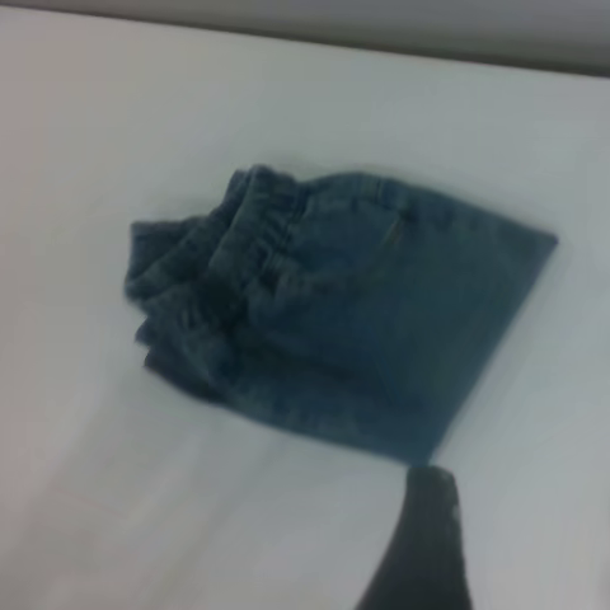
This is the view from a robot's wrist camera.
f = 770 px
the pants measured length (m):
0.301
width across the pants (m):
0.210
